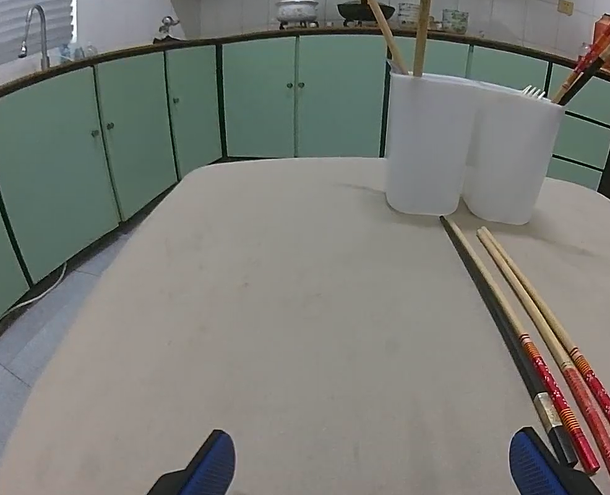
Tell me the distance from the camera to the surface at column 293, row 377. about 172 mm
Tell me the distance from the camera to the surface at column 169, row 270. about 265 mm
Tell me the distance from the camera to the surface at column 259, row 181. about 408 mm
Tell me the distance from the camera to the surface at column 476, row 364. about 171 mm
